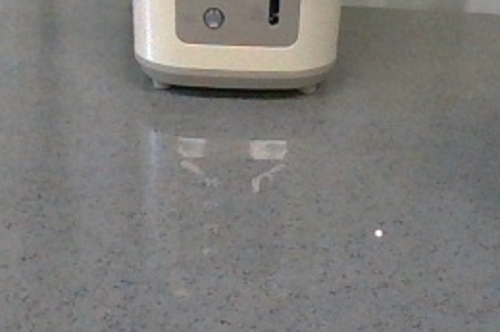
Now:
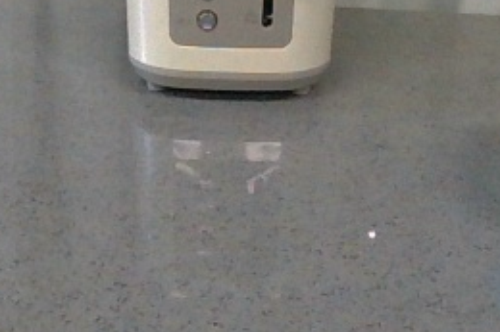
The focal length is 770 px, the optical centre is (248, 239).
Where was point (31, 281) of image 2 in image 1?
[38, 278]
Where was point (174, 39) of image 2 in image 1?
[180, 37]
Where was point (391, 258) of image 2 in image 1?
[398, 256]
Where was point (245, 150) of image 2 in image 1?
[250, 149]
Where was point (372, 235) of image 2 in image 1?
[378, 233]
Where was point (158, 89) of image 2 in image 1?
[164, 87]
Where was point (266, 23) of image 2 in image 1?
[272, 22]
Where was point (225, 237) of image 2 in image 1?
[232, 235]
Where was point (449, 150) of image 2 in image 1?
[455, 149]
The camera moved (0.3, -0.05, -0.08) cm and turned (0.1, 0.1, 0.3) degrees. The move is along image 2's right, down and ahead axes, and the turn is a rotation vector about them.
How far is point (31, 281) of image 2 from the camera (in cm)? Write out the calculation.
Match in image 1: (38, 278)
Lens distortion: small
Corrected for the turn = (38, 278) rotated by (-0.1, -0.1, -0.3) degrees = (37, 280)
Parallax in x = 37 − 31 = 6 px, too small to triangulate
Estimated depth ≈ 37.1 cm
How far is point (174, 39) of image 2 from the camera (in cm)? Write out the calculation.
Match in image 1: (180, 37)
Lens distortion: small
Corrected for the turn = (180, 37) rotated by (-0.1, -0.1, -0.3) degrees = (178, 39)
Parallax in x = 178 − 174 = 4 px, too small to triangulate
Estimated depth ≈ 52.9 cm
